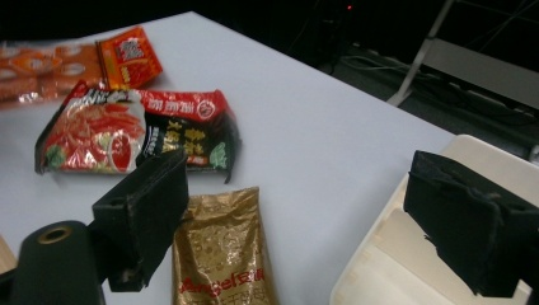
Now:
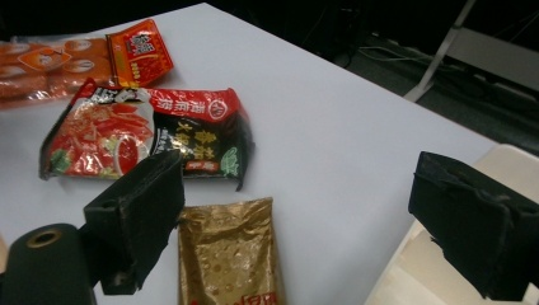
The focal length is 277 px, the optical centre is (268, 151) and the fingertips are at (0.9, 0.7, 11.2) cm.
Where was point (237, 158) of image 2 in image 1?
[225, 152]
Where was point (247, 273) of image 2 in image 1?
[236, 254]
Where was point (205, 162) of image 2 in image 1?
[195, 156]
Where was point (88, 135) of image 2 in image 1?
[82, 132]
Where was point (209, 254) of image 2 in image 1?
[200, 238]
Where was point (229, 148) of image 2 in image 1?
[218, 143]
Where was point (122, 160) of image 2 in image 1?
[115, 155]
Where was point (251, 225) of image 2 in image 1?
[239, 212]
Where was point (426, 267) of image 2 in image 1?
[401, 247]
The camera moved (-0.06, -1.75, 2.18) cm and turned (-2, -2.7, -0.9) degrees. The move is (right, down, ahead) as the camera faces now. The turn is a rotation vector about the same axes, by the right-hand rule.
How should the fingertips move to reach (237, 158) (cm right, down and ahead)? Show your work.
Same point in image 1: (225, 152)
Lens distortion: small
Without the rotation = (225, 152) rotated by (2, 2.7, 0.9) degrees = (238, 142)
Disparity in y = 142 - 158 = -16 px
Pixels from centre = 142 - 151 = -9 px
Depth = (focal length × move down - pixels from centre × move ahead) / disparity = (277 × (-1.75) - (-9) × 2.18) / (-16) = (-484.75 - (-19.62)) / (-16) = -465.13 / (-16) = 29.1 cm
Right of the camera = (x - centre x) × depth / focal length = (237 - 268) × 29.1 / 277 = -3.3 cm
Down from the camera = (y - centre y) × depth / focal length = (158 - 151) × 29.1 / 277 = 0.7 cm
From the fingertips = (right, down, depth) - fingertips = (-3.3, 0.7, 29.1) - (0.9, 0.7, 11.2) = (-4.2, 0.0, 17.9) cm
If I closed now, would that point be between the fingertips? no
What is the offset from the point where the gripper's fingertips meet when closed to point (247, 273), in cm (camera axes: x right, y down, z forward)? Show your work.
Same point in image 1: (236, 254)
Lens distortion: small
Without the rotation = (236, 254) rotated by (2, 2.7, 0.9) degrees = (248, 242)
Disparity in y = 242 - 273 = -31 px
Pixels from centre = 242 - 151 = 91 px
Depth = (focal length × move down - pixels from centre × move ahead) / disparity = (277 × (-1.75) - 91 × 2.18) / (-31) = (-484.75 - 198.38) / (-31) = -683.13 / (-31) = 22.0 cm
Right of the camera = (x - centre x) × depth / focal length = (247 - 268) × 22.0 / 277 = -1.7 cm
Down from the camera = (y - centre y) × depth / focal length = (273 - 151) × 22.0 / 277 = 9.7 cm
From the fingertips = (right, down, depth) - fingertips = (-1.7, 9.7, 22.0) - (0.9, 0.7, 11.2) = (-2.6, 9.0, 10.8) cm
If I closed now, would that point be between the fingertips? no
